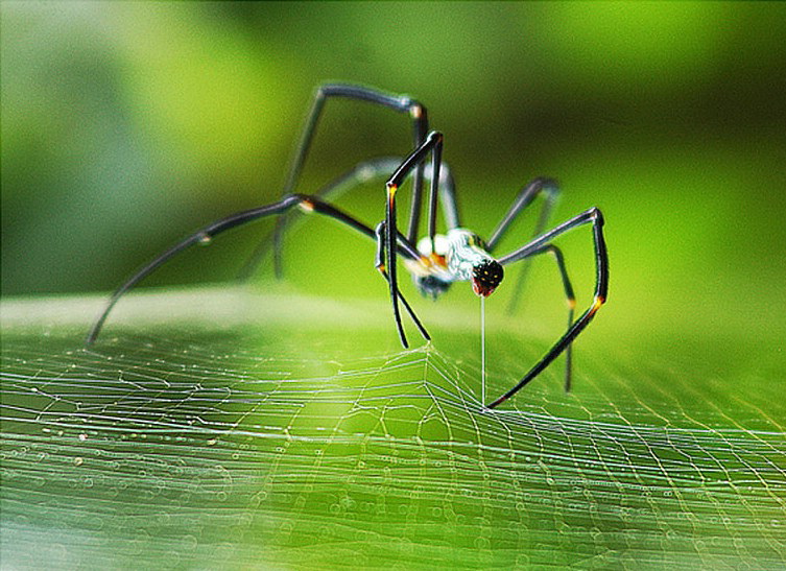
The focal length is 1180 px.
Question: How far does the spider at x=425, y=251 lie from the point of view of this shot, in cm? A rough figure will do.
Answer: 21 centimeters.

